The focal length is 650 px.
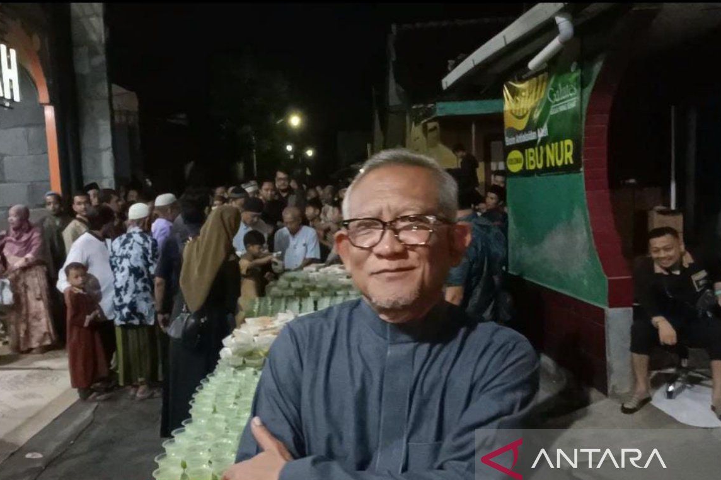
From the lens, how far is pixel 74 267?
5344mm

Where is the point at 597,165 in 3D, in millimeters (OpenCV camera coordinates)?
(1684, -530, 4641)

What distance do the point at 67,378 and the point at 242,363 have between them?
3.88m

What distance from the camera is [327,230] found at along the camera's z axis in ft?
25.7

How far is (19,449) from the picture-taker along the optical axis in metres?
4.56

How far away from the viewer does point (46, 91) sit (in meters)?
8.47

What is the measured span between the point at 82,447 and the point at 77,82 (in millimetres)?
6311

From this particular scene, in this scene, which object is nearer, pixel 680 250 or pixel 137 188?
pixel 680 250

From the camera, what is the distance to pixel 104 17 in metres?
9.26

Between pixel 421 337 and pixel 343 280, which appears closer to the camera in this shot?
pixel 421 337

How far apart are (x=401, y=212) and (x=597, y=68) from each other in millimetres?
3533

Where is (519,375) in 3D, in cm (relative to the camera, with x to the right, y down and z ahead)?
(34, 29, 140)

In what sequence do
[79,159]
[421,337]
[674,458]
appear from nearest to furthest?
[421,337], [674,458], [79,159]

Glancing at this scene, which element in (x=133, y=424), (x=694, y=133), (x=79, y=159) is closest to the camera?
(x=133, y=424)

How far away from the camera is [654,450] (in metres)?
1.89

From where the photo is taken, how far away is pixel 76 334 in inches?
214

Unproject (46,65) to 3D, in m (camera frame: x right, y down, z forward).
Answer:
(-4.09, -2.27, 8.51)

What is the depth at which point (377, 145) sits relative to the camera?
19514 millimetres

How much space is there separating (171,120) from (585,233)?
1234 centimetres

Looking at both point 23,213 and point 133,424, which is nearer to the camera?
point 133,424

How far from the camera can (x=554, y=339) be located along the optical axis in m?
5.53

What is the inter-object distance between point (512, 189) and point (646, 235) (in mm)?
1273

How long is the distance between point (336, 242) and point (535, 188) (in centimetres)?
447
